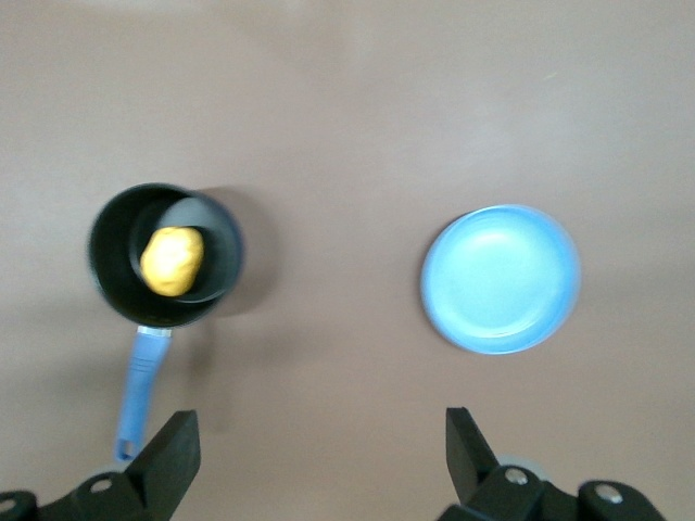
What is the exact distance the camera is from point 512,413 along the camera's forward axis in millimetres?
597

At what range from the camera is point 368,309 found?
57.9cm

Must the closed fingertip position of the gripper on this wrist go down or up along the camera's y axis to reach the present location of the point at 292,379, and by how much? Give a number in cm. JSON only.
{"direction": "down", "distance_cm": 10.6}

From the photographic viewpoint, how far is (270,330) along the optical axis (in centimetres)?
58.4

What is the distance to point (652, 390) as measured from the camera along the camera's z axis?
59.2 centimetres

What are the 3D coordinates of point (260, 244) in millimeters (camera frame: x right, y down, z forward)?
(-121, -24, 568)

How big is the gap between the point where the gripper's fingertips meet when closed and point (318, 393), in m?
0.45

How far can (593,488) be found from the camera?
0.10m

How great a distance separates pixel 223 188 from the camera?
0.56 m

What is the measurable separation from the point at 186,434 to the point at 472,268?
0.48 m

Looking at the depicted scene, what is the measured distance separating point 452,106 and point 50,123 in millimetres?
527

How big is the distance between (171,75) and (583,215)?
57.3 cm

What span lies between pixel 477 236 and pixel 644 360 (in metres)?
0.30

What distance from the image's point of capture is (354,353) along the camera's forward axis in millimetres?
588

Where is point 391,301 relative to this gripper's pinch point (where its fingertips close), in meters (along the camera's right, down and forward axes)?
(0.068, -0.006, 0.413)

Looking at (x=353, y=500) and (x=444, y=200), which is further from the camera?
(x=353, y=500)

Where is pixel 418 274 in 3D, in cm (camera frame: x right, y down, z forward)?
(9.3, 1.6, 57.2)

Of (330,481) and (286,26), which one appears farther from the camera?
(330,481)

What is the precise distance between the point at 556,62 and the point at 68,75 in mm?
629

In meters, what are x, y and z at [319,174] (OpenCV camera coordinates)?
(-0.040, -0.116, 0.555)

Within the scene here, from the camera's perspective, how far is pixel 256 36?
0.53 meters

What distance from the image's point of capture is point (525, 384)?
591mm

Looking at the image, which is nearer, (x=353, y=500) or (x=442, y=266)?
(x=442, y=266)

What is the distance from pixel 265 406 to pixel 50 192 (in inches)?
16.31

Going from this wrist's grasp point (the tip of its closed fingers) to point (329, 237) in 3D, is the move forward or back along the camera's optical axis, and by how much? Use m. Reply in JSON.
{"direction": "forward", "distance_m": 0.402}
